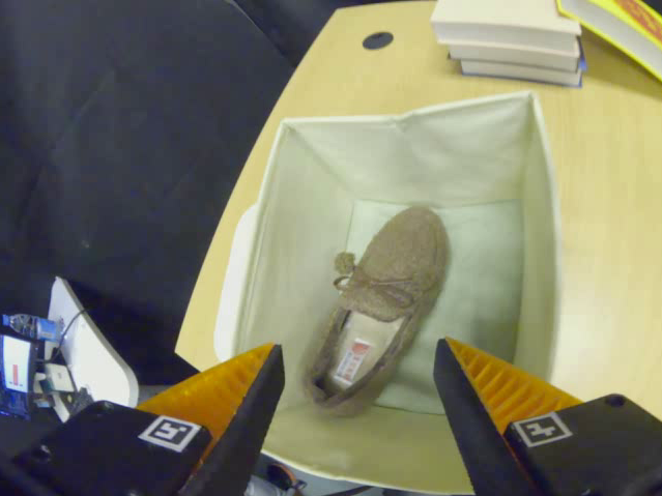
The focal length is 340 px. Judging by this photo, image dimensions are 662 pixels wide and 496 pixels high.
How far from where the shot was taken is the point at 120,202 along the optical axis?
74.2 centimetres

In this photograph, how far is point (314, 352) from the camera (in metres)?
0.295

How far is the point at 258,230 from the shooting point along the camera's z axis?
0.756ft

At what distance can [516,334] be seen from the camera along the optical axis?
264 millimetres

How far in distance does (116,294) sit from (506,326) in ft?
3.257

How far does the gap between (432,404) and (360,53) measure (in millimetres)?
558

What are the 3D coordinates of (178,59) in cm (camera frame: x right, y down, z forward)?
(-37.1, -49.1, 62.1)

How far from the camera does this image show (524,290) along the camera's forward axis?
0.847ft

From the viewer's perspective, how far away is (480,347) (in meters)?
0.276

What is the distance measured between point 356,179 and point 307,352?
18.9cm

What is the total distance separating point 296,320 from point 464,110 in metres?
0.223

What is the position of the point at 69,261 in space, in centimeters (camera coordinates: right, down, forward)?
(-70.4, 6.1, 71.5)

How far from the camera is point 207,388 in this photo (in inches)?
4.18

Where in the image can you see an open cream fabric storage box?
(543, 229)

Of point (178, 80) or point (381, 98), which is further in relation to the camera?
point (178, 80)

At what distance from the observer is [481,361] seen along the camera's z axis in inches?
4.65

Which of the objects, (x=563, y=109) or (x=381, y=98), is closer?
(x=563, y=109)

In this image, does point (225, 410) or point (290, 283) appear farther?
point (290, 283)

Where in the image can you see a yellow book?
(631,26)
